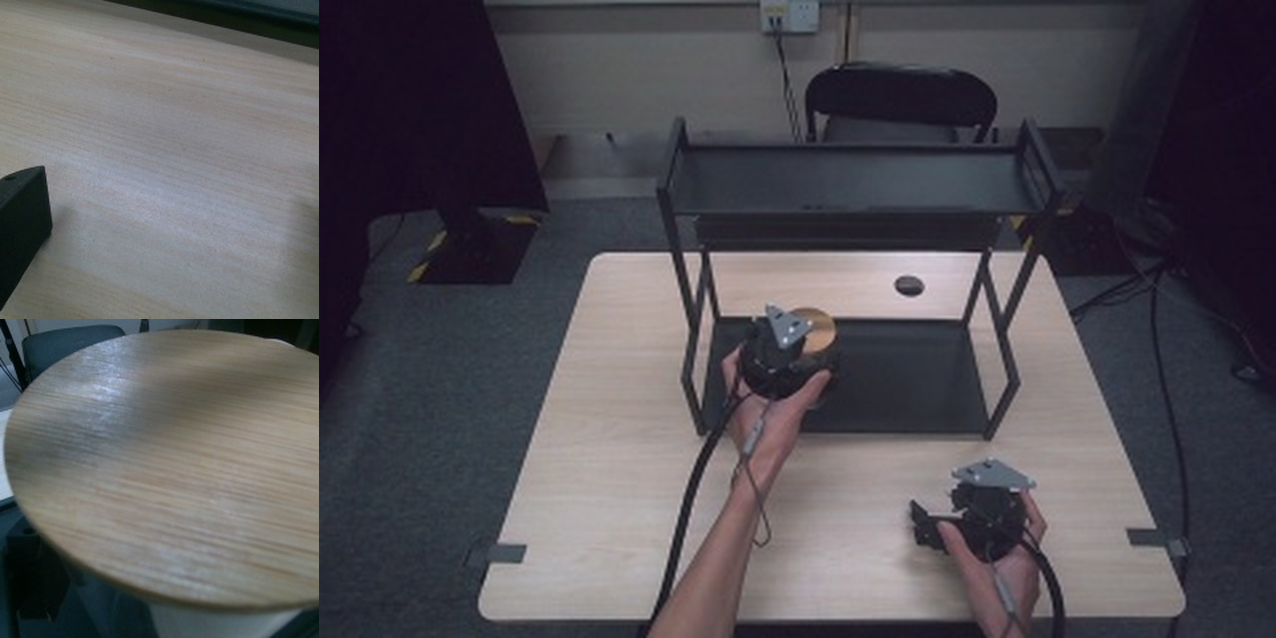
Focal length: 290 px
Query: In this picture, how far from the camera is point (43, 364), in inches?
Result: The depth is 36.7in.
Query: Compared with point (37, 342), is point (8, 392) farther from the camera? Write 1 for yes and 0 for no.
Result: 1
Query: Estimate depth: point (8, 331). Give it in inches.
Result: Around 32.2in.
Query: Depth reading at point (3, 521), in inches?
Result: Point (3, 521) sits about 9.1in away.
